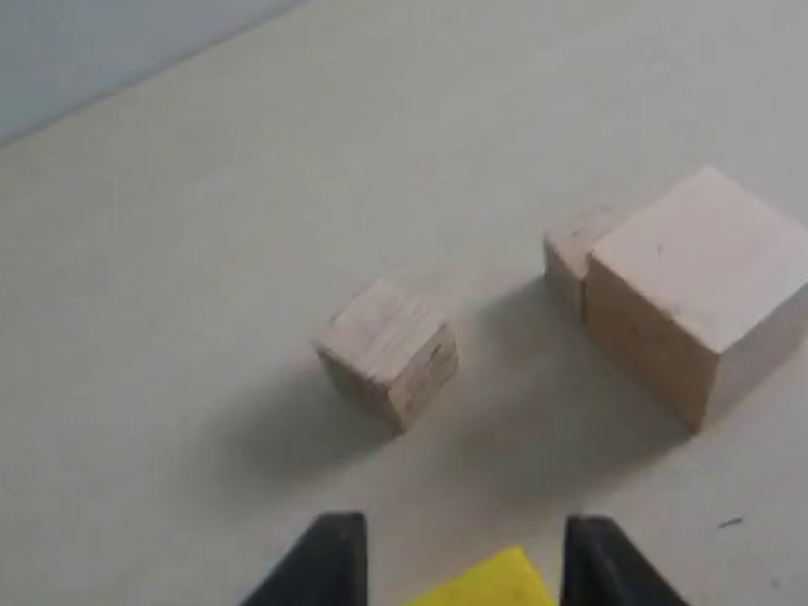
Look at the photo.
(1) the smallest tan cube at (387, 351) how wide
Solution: approximately 0.064 m
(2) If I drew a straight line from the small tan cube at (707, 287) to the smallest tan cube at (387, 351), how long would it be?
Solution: approximately 0.152 m
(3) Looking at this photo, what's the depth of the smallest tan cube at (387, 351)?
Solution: approximately 0.433 m
